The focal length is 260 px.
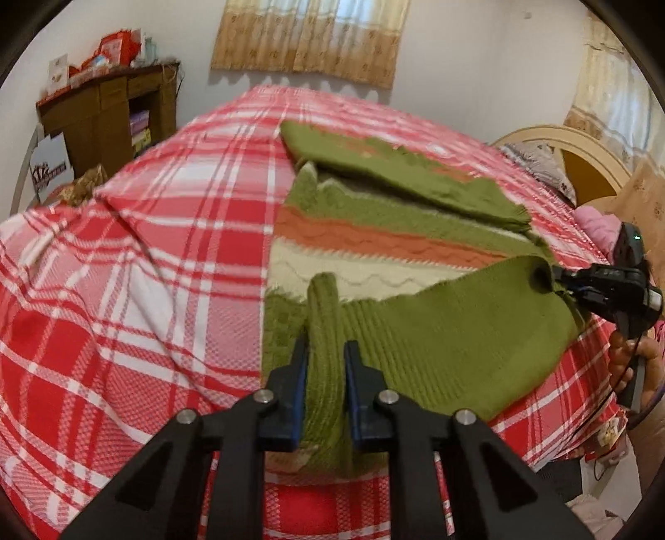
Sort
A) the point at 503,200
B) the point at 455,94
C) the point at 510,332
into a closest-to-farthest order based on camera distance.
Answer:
the point at 510,332
the point at 503,200
the point at 455,94

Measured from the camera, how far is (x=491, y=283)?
0.180m

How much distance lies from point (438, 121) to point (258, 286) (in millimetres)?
2626

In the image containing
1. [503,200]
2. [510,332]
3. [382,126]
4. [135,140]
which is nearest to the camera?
[510,332]

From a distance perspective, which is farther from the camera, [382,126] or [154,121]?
[154,121]

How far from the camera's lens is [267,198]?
20.9 cm

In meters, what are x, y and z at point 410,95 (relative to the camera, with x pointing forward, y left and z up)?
(1.748, -0.778, 1.691)

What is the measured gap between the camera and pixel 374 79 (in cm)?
161.8

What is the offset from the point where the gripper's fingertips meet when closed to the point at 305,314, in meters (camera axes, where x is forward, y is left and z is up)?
(0.012, 0.011, 0.016)

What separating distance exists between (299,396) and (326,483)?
0.067m

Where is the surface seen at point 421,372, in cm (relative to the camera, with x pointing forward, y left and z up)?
(12.8, -5.4, -5.1)

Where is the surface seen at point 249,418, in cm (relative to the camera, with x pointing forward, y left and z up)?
(6.5, 2.3, -4.1)

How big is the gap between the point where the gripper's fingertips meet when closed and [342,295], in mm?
38

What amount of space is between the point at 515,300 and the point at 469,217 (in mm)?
146

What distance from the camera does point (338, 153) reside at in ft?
0.896

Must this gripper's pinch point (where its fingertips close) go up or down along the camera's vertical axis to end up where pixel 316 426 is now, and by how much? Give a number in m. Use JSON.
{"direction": "down", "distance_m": 0.025}

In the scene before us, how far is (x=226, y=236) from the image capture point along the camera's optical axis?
17.1 centimetres

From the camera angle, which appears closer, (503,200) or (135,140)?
(503,200)

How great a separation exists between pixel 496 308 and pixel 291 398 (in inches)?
6.64

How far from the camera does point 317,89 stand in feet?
5.628

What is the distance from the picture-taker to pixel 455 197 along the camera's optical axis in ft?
0.934

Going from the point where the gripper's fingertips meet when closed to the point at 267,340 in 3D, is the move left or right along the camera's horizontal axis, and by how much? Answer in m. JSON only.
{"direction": "left", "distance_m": 0.030}

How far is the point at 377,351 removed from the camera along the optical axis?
0.134 meters

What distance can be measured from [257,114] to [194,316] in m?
0.488

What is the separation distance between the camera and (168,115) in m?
1.460

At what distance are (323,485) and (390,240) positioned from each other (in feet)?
0.593
